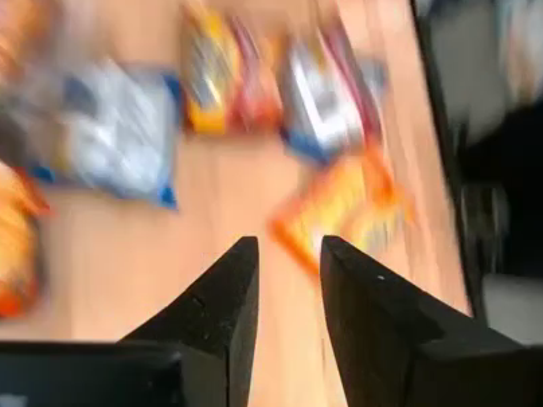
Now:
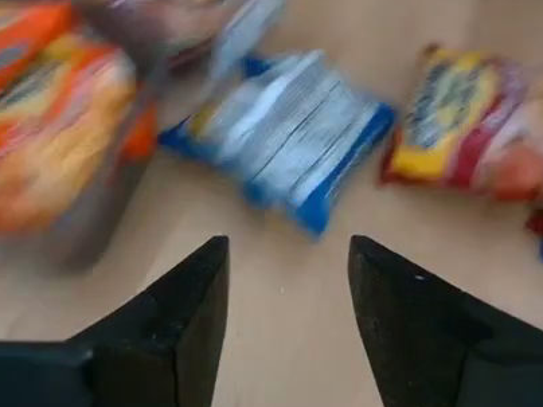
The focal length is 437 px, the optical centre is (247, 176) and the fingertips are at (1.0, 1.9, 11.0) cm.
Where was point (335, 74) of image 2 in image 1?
[138, 82]
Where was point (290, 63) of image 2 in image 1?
[107, 91]
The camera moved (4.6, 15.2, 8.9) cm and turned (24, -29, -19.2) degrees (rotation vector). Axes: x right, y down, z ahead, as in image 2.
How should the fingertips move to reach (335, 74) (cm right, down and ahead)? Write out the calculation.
Match in image 1: (138, 82)
Lens distortion: small
With the camera's turn undone = (138, 82) rotated by (-24, 29, 19.2) degrees = (369, 276)
Shift in y = 276 - 74 = 202 px
Pixels from centre = 276 - 176 = 100 px
Depth = (focal length * move down - pixels from centre * move ahead) / shift = (437 * 15.2 - 100 * 8.9) / 202 = (6642.4 - 890) / 202 = 5752.4 / 202 = 28.5 cm
Right of the camera = (x - centre x) * depth / focal length = (335 - 247) * 28.5 / 437 = 5.7 cm
Down from the camera = (y - centre y) * depth / focal length = (74 - 176) * 28.5 / 437 = -6.7 cm
From the fingertips = (right, down, depth) - fingertips = (5.7, -6.7, 28.5) - (1.0, 1.9, 11.0) = (4.7, -8.6, 17.5) cm
Is that point where the fingertips would close? no
